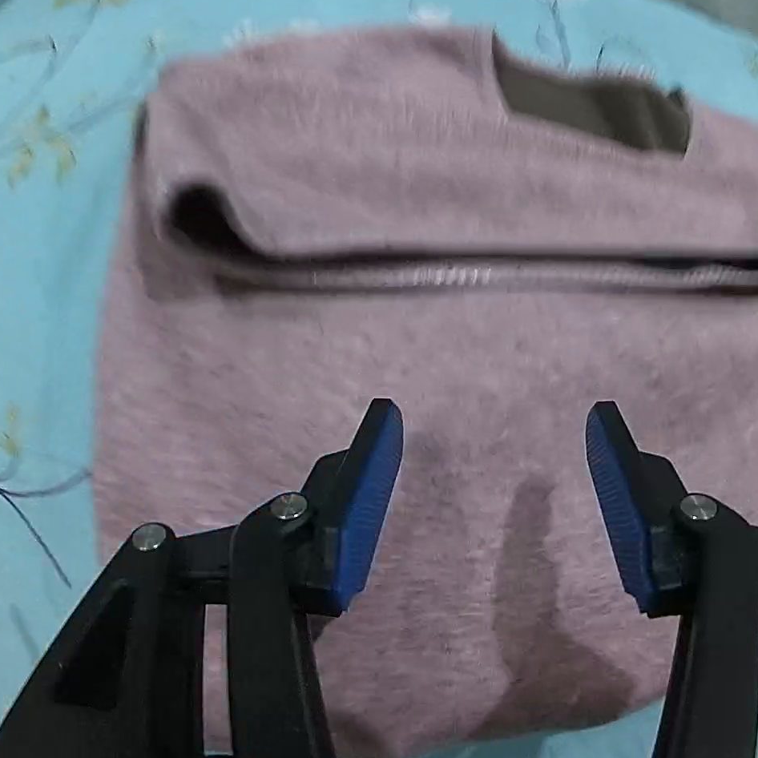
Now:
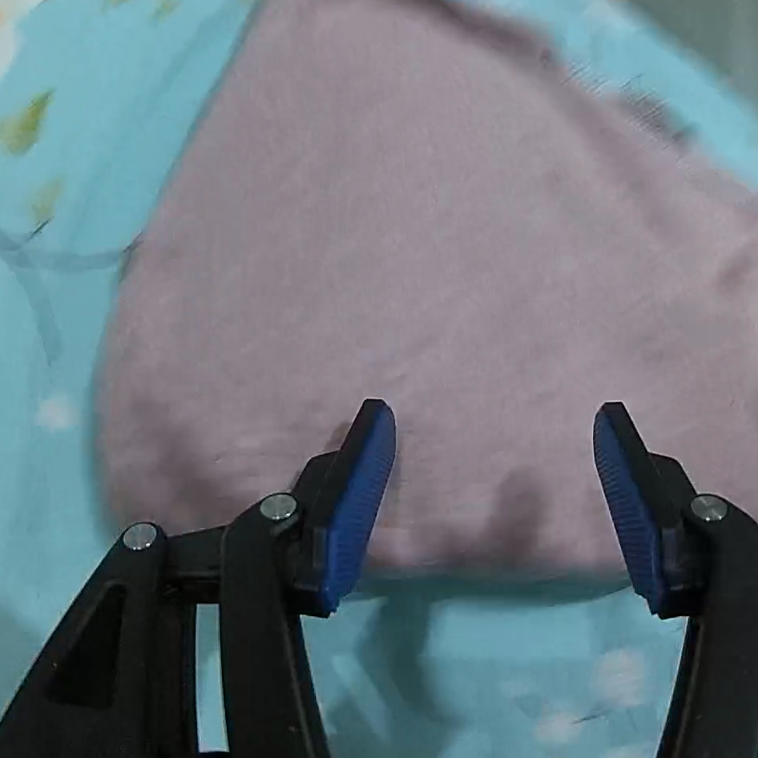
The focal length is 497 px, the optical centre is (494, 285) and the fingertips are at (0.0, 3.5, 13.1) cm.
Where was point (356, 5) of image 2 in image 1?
[257, 81]
